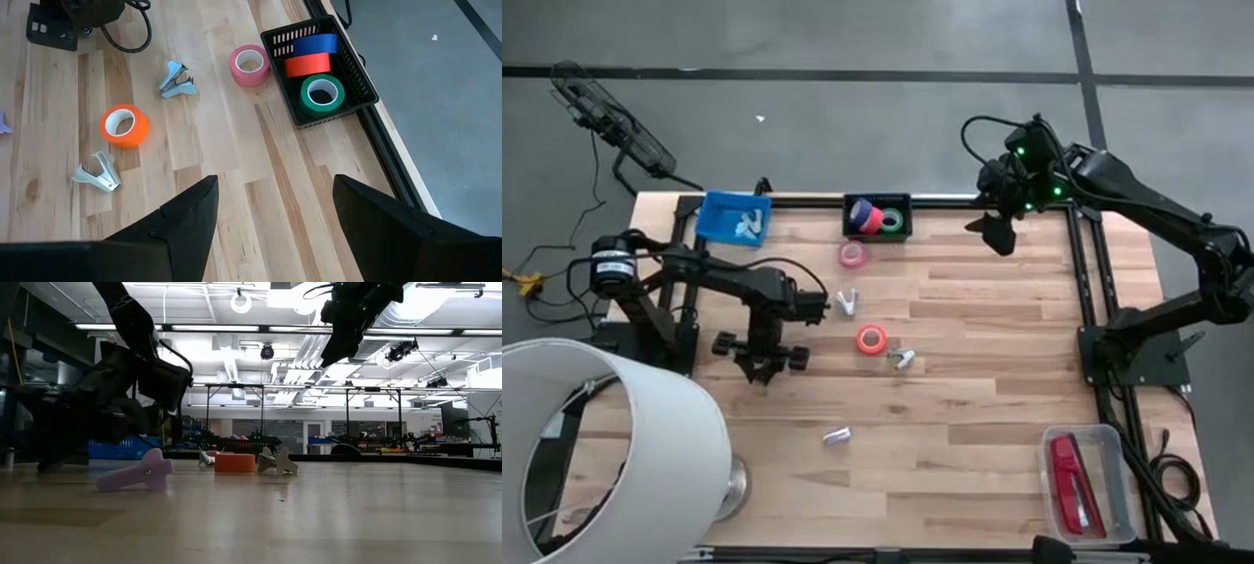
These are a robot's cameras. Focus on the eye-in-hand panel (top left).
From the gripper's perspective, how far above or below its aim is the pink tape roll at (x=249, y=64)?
1.1 inches up.
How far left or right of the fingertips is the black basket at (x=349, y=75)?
4.9 inches to the right.
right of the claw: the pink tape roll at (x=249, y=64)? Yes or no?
No.
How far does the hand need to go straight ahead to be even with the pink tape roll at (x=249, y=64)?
Approx. 13.0 inches.
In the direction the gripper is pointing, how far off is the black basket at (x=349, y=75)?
Approx. 10.8 inches.
